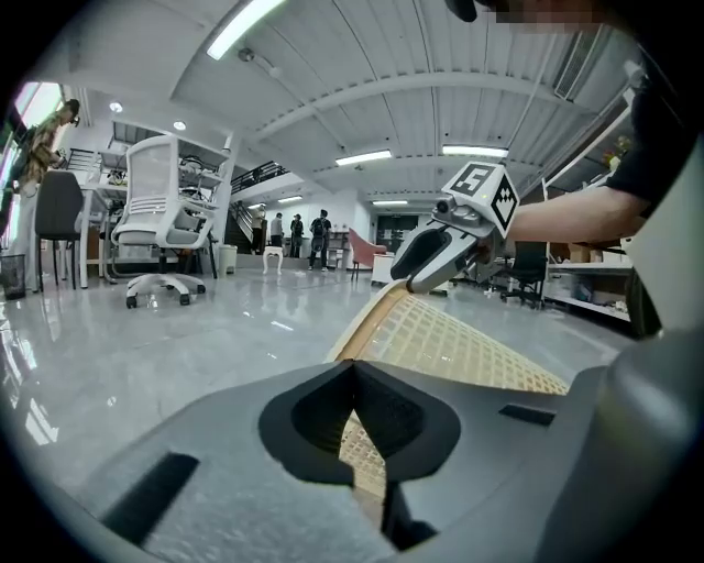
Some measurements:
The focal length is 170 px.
**What's the depth of pixel x=312, y=351 in this frame?**
49 cm

**So how far away from us is pixel x=339, y=172 in this picture?**
405 cm

**Along the viewing direction, how far away is pixel x=276, y=154?**
322 cm

**Which sits in front relative to the camera, pixel x=370, y=174 or pixel x=201, y=296?**
Pixel x=201, y=296

**Would pixel x=281, y=205 be more than 800 cm from the camera in this shot? True or false?**
False

